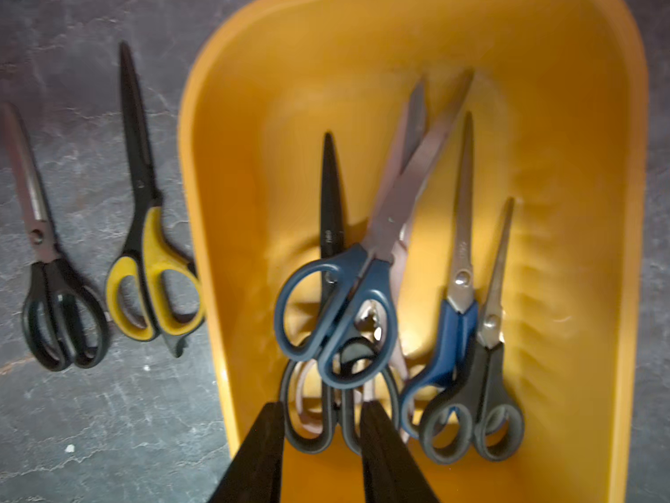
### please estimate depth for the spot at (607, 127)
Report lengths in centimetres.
11.1 cm.

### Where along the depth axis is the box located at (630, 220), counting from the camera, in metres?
0.109 m.

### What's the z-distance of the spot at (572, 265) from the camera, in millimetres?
136 mm.

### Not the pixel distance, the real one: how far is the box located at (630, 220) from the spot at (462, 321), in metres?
0.088 m.

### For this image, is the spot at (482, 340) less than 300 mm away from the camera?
Yep.

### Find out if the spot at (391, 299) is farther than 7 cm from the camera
Yep.

